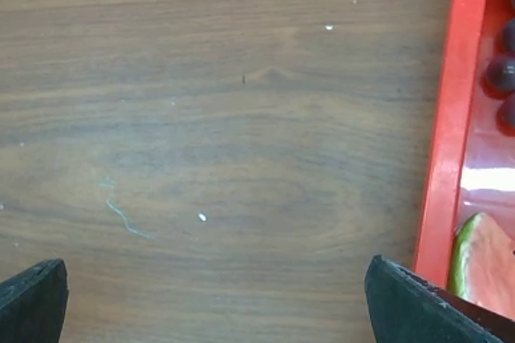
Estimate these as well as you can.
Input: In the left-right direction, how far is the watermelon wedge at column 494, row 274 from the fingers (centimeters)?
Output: right: 13.5 centimeters
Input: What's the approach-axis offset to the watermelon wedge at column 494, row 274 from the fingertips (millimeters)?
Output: roughly 56 millimeters
